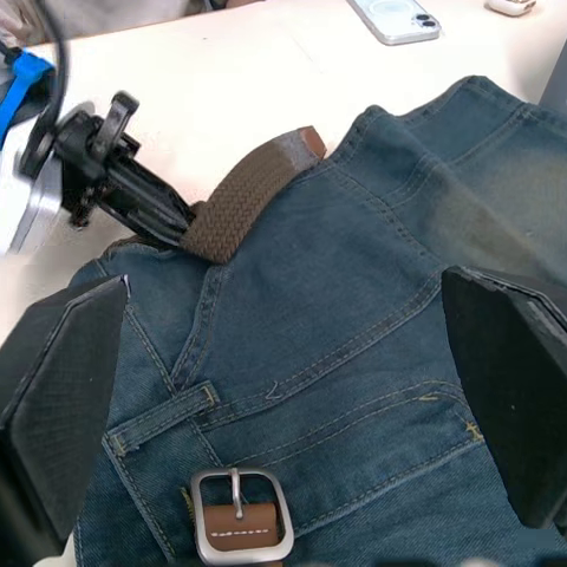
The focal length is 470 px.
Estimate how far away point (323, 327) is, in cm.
27.8
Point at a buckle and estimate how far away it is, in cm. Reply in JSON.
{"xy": [239, 520], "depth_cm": 19.4}
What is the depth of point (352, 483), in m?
0.214
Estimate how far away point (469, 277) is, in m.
0.089
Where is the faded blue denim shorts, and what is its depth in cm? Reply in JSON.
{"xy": [297, 359], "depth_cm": 26.4}
